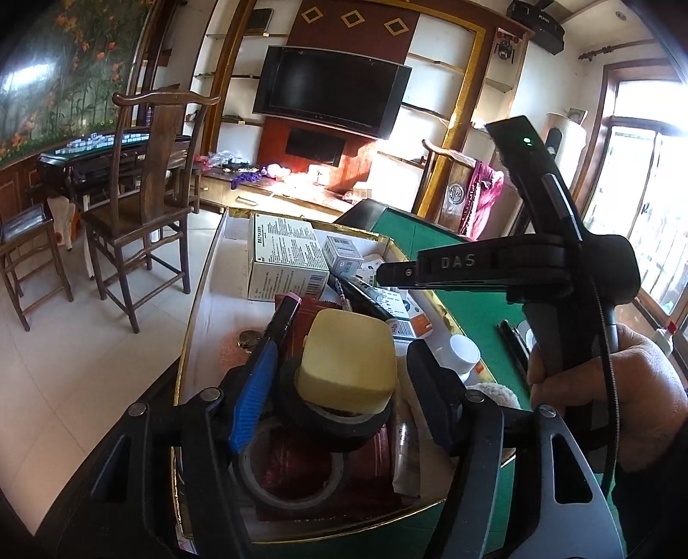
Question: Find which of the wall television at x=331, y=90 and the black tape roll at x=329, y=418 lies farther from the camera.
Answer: the wall television

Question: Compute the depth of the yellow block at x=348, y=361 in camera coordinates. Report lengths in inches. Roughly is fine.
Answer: 4 inches

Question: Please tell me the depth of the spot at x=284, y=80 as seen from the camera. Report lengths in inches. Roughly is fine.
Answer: 69 inches

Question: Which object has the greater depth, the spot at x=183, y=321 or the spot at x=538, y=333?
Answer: the spot at x=183, y=321

